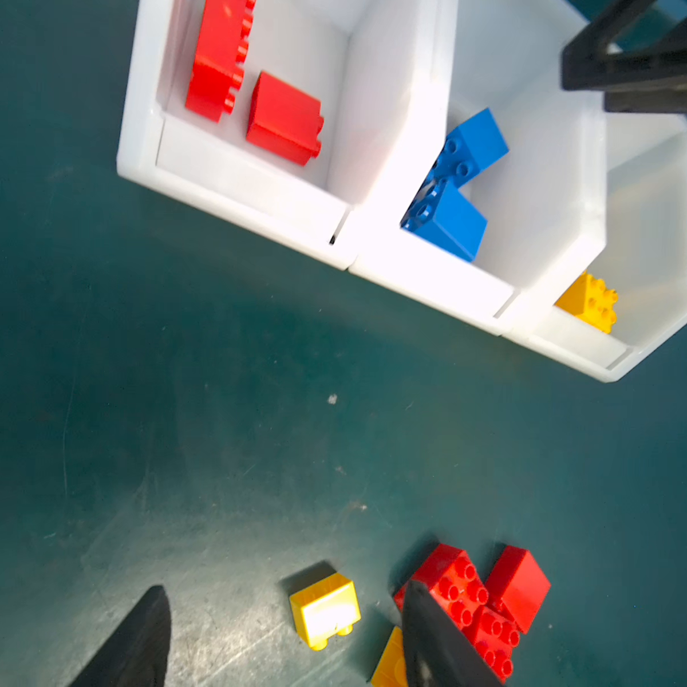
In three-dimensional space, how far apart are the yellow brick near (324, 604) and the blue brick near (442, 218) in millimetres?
208
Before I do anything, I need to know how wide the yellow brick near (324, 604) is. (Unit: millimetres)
33
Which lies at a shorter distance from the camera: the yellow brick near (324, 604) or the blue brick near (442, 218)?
yellow brick
